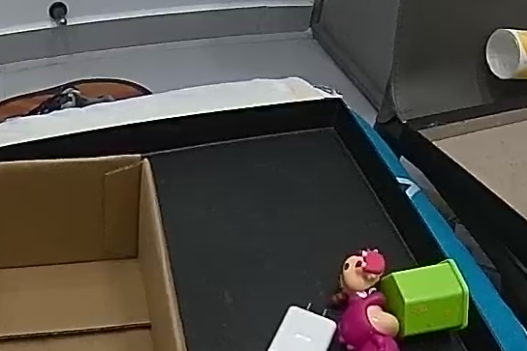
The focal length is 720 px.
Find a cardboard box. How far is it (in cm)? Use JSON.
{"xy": [38, 306], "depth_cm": 50.3}
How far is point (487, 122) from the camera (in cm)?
77.9
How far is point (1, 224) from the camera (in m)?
0.500
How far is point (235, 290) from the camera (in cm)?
54.4
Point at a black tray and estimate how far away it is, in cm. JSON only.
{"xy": [275, 192], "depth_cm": 61.7}
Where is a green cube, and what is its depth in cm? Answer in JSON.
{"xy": [425, 297], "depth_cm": 49.4}
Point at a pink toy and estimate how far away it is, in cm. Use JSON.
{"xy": [366, 328], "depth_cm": 49.3}
